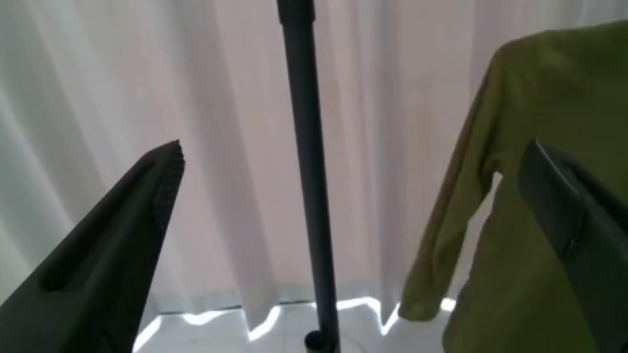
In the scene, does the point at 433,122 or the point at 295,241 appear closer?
the point at 433,122

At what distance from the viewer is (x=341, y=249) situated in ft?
4.124

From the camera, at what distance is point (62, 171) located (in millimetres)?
1056

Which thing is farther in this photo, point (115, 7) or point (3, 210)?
point (3, 210)

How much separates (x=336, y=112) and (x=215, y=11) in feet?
1.128

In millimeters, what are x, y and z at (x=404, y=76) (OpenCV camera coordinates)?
(199, -220, 958)

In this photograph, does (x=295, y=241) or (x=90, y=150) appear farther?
(x=295, y=241)

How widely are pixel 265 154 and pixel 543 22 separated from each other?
0.674 metres

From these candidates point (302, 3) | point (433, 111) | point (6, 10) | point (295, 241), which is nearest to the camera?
point (302, 3)

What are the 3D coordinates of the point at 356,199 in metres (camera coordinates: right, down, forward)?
(0.113, 0.061, 1.161)

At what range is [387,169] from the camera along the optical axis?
43.36 inches

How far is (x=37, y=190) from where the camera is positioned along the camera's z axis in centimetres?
106.6

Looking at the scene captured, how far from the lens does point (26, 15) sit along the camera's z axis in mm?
833

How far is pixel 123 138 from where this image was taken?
1029mm

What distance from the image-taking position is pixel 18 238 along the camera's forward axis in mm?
1132

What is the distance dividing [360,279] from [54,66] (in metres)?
0.970

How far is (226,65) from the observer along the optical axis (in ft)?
3.095

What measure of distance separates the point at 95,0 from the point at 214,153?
15.93 inches

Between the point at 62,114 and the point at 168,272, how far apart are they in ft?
1.795

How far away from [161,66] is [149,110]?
0.115m

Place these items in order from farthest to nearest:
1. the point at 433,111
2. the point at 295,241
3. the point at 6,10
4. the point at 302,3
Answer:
the point at 295,241 > the point at 433,111 > the point at 6,10 > the point at 302,3

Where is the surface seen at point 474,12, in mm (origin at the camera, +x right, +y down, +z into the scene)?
(322, -329, 865)

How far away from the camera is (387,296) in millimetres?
1303
